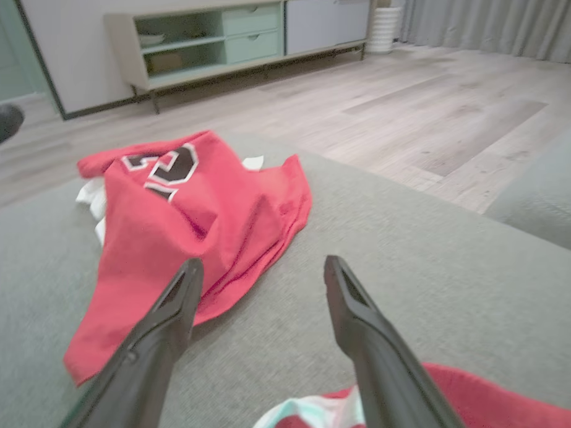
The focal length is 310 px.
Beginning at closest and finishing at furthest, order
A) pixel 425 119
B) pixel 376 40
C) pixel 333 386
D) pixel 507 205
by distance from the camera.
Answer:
pixel 333 386 < pixel 507 205 < pixel 425 119 < pixel 376 40

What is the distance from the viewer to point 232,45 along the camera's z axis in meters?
1.941

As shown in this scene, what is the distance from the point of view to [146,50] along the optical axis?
5.618 ft

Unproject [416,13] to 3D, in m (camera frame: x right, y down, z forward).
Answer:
(1.293, -1.981, 3.280)

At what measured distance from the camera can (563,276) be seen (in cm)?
24.1

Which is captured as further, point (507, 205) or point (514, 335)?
point (507, 205)

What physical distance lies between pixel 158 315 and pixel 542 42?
3660 mm

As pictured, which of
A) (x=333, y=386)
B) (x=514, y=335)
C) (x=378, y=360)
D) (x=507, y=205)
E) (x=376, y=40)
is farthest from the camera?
(x=376, y=40)

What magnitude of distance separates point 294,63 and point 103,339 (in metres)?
2.940

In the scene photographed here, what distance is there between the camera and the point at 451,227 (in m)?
0.301

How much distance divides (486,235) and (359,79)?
2.228 m

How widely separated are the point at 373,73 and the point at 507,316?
2484mm

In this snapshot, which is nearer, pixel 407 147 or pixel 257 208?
pixel 257 208

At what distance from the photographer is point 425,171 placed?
3.817 feet

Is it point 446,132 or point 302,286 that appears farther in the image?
point 446,132

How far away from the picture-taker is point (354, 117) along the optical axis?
1.648m

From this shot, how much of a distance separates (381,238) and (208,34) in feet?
6.914

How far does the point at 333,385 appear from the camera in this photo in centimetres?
16.4

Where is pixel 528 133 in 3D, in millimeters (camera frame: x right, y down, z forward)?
(1048, -345, 1420)

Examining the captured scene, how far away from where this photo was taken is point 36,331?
0.204 m

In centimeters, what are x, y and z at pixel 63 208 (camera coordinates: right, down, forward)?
(-26.3, -0.8, 34.0)

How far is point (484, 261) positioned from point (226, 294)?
0.207 m

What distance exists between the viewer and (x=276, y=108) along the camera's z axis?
179.5 centimetres
